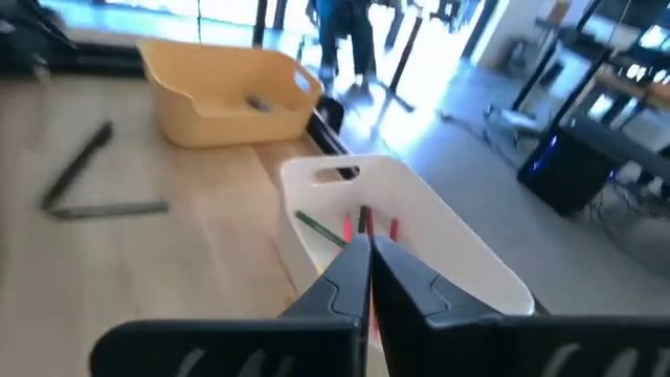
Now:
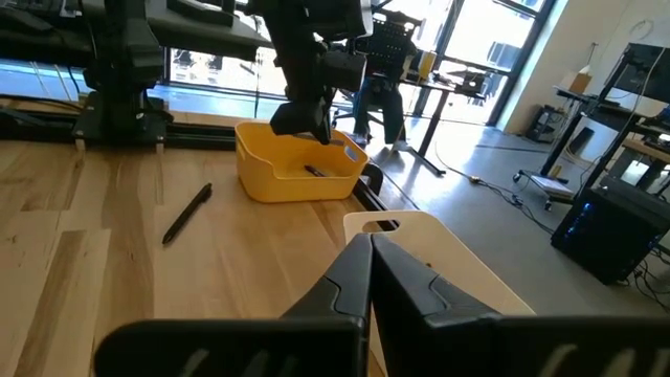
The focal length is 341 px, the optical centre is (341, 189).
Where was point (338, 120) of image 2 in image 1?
[304, 51]
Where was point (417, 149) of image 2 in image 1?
[388, 83]
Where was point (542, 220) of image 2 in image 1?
[510, 156]
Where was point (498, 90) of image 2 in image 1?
[474, 19]
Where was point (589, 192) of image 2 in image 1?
[557, 128]
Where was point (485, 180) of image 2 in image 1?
[455, 116]
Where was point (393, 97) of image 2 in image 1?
[362, 24]
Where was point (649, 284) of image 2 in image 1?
[601, 214]
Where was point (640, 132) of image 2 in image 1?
[611, 65]
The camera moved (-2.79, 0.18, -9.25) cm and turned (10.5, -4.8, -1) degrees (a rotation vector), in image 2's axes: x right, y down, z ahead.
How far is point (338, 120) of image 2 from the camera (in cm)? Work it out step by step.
Same point in image 1: (304, 51)
Lens distortion: small
Without the rotation = (304, 51) rotated by (-10.5, 4.8, 1) degrees = (336, 120)
Disparity in x = 336 - 338 = -2 px, too small to triangulate
Estimated depth: about 355.8 cm
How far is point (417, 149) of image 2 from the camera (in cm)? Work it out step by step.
Same point in image 1: (388, 83)
Lens distortion: small
Without the rotation = (388, 83) rotated by (-10.5, 4.8, 1) degrees = (416, 149)
Disparity in x = 416 - 417 = -1 px, too small to triangulate
Estimated depth: about 345.9 cm
